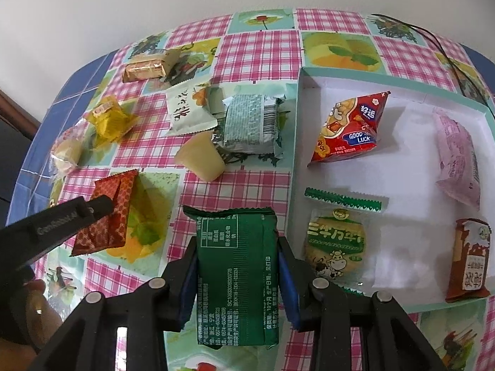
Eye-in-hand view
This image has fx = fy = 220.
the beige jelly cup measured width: 3.4 cm
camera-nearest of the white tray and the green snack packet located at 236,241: the green snack packet
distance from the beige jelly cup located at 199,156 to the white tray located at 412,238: 20.8 cm
